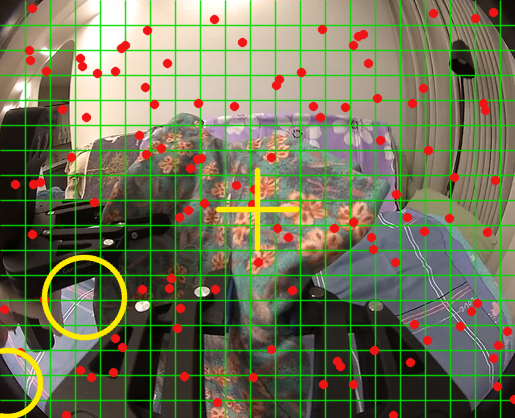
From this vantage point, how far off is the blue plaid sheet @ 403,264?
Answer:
The distance from the camera to the blue plaid sheet @ 403,264 comes out to 16.4 inches.
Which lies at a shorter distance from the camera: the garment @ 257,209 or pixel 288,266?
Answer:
Out of the garment @ 257,209 and pixel 288,266, closest to the camera is pixel 288,266.
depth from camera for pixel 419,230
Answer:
Seen from the camera, pixel 419,230 lies at a depth of 18.4 inches.
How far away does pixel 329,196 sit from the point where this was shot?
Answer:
The distance between the lens and pixel 329,196 is 3.6 inches.
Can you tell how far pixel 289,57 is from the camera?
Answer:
The camera sees pixel 289,57 at a depth of 36.1 inches.
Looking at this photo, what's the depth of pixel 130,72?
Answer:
The camera sees pixel 130,72 at a depth of 37.4 inches.
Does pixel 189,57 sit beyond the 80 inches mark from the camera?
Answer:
No.
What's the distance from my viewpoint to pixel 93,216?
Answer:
The estimated depth of pixel 93,216 from the camera is 5.5 inches.
